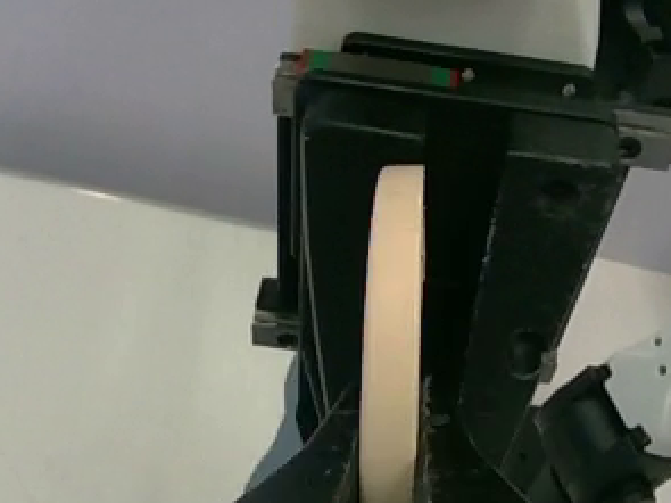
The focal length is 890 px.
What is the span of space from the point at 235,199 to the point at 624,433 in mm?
426

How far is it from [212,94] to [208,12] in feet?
0.24

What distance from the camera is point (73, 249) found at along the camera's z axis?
707 millimetres

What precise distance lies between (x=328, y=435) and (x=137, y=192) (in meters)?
0.72

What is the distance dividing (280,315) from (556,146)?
0.308 feet

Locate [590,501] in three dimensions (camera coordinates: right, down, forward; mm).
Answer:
(157, 154, 526)

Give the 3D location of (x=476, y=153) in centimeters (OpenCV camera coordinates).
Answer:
(2.7, -1.8, 16.7)

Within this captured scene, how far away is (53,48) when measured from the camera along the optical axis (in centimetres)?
72.0

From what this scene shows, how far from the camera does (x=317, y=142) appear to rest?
0.16 metres

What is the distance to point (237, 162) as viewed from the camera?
0.79 m

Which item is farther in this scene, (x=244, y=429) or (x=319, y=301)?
(x=244, y=429)

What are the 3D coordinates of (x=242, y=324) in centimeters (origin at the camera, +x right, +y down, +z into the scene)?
(-7.0, 5.7, 69.7)

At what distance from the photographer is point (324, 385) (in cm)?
18.7

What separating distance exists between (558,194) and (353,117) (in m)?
0.04

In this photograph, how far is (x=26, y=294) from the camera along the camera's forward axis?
2.182 feet

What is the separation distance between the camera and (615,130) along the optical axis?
16.1cm

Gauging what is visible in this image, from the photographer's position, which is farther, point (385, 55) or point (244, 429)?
point (244, 429)

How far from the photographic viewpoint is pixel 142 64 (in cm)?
72.7

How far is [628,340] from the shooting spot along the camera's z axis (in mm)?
785

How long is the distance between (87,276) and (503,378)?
1.844 ft
